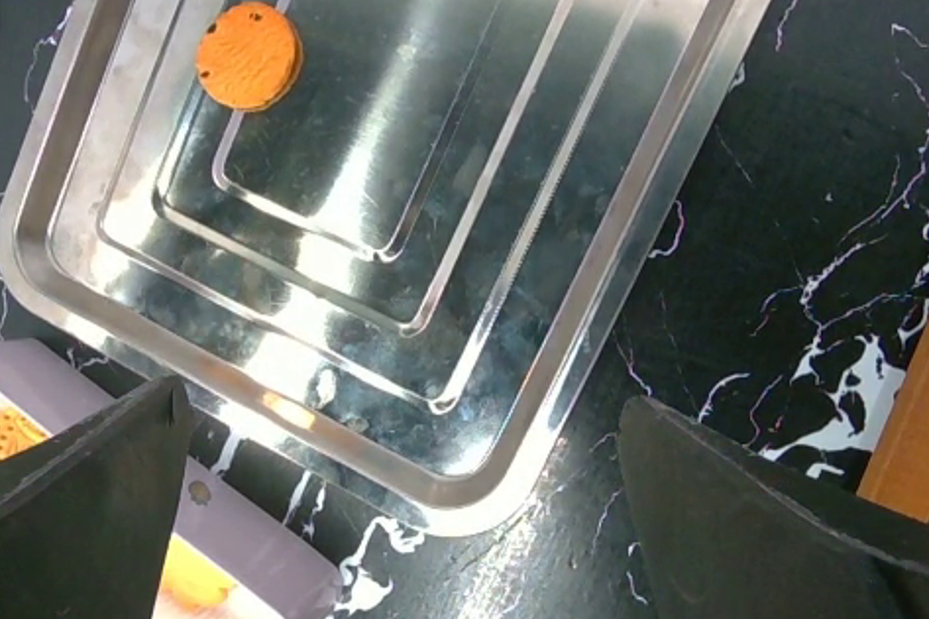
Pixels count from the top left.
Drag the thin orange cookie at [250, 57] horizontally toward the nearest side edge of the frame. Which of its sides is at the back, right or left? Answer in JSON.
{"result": "right"}

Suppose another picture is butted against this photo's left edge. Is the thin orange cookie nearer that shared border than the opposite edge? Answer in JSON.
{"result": "yes"}

